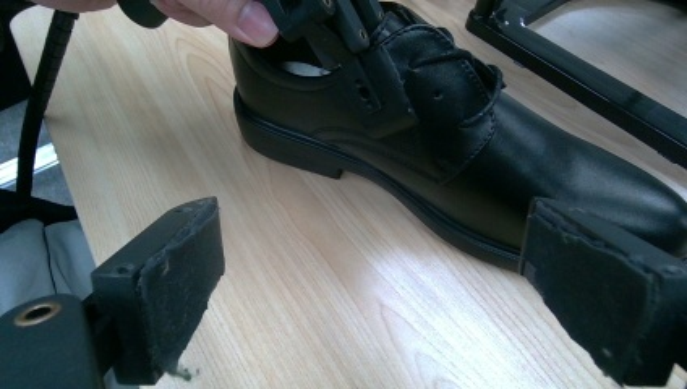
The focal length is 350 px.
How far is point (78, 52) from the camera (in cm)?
32.5
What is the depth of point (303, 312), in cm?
20.0
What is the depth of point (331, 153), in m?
0.217
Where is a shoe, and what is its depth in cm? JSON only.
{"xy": [460, 151], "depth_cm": 17.0}
